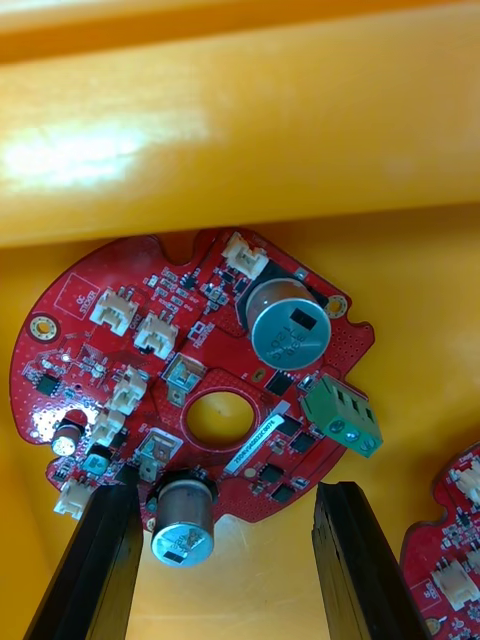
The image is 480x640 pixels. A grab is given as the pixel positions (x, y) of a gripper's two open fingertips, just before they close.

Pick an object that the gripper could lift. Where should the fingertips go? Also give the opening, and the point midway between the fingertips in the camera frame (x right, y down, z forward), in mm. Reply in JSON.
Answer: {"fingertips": [[163, 303], [374, 281]], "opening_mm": 48, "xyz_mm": [9, -4, 89]}

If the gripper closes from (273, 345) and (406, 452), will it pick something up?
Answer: No

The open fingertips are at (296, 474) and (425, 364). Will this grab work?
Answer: Yes

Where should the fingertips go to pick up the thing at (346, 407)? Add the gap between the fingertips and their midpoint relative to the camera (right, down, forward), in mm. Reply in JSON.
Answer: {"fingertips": [[303, 449], [380, 358]], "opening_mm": 32, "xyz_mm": [29, 25, 102]}

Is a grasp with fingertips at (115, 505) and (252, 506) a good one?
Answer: Yes

